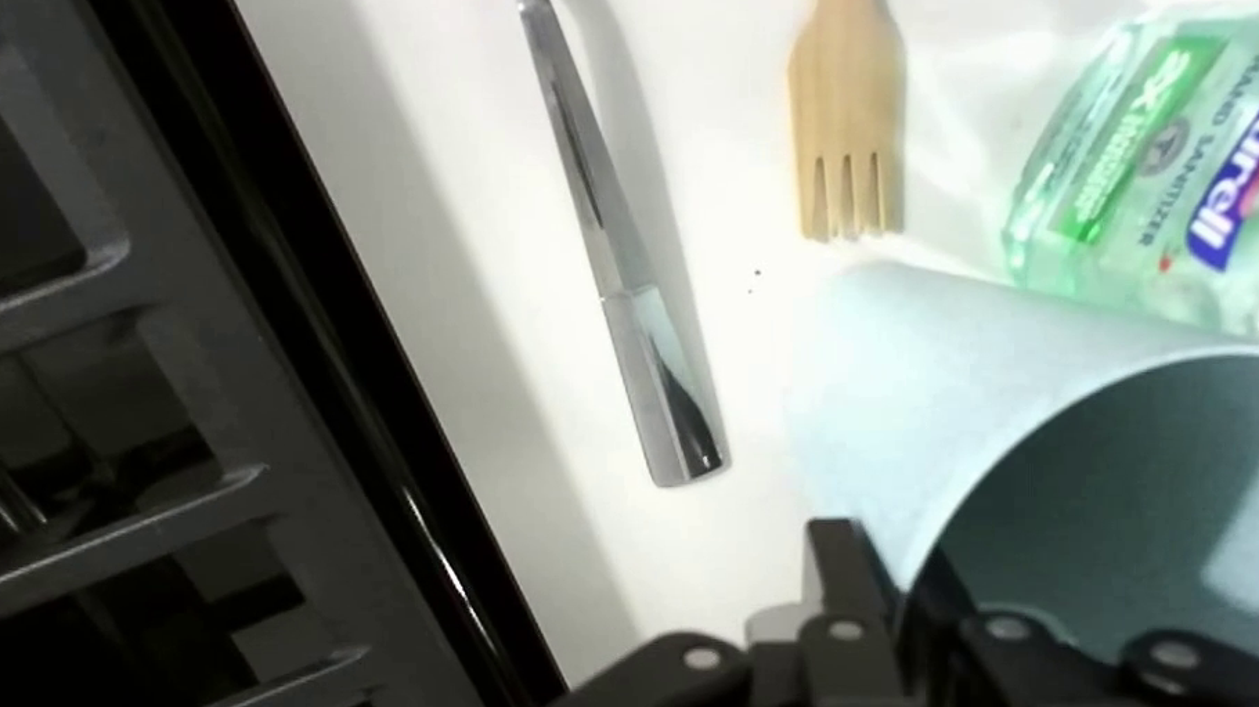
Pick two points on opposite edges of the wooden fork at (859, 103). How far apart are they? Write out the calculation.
Real size ≈ 2.7 cm
Edge pixels: (792, 103), (899, 103)
Size in pixels = 899 − 792 = 107 px
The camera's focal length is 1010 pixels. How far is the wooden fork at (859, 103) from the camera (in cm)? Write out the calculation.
Depth = focal length × real size ÷ size in pixels = 1010 × 2.7 ÷ 107 = 25.5 cm
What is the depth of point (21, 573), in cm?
21.4
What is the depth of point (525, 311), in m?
0.25
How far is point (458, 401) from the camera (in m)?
0.26
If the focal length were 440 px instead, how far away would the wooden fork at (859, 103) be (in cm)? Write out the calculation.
Depth = focal length × real size ÷ size in pixels = 440 × 2.7 ÷ 107 = 11.1 cm
